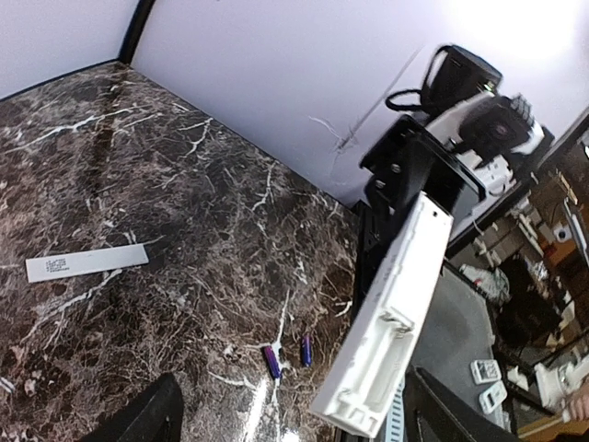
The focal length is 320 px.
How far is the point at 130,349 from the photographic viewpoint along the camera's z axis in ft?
0.925

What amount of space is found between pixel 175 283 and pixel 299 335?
0.593 ft

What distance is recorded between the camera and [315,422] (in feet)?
1.097

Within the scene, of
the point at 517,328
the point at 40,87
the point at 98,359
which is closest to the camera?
the point at 98,359

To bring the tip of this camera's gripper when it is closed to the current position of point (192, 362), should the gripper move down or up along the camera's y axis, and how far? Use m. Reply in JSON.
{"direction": "down", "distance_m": 0.099}

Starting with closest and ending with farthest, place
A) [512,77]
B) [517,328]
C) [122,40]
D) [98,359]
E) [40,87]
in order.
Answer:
[98,359]
[40,87]
[512,77]
[122,40]
[517,328]

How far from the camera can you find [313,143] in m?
0.733

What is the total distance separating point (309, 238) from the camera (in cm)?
57.2

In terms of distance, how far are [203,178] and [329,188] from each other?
367 mm

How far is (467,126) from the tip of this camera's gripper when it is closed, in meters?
0.201

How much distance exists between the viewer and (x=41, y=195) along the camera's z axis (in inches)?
12.72

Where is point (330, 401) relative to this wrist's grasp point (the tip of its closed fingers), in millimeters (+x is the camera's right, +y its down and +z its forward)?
(17, 23, 28)

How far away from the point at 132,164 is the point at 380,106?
1.696 ft

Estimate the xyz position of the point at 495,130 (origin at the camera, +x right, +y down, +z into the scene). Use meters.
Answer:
(0.141, -0.062, 0.176)

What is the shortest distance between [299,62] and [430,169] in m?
0.535

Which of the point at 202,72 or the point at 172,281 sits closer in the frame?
the point at 172,281

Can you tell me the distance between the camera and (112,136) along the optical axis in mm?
461

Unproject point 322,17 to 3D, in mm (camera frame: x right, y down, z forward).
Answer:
(75, -431, 567)

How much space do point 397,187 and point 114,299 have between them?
305 millimetres

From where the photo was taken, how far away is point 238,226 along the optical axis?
49.5 centimetres

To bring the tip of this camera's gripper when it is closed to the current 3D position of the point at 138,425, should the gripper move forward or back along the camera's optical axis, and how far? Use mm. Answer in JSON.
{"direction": "back", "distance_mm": 31}

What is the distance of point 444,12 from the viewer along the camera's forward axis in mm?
494

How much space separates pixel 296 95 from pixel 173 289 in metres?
0.513

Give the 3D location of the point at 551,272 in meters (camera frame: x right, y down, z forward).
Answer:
(3.654, 0.686, 3.254)

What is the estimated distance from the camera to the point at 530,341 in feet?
8.481

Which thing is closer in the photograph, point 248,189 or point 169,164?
point 169,164
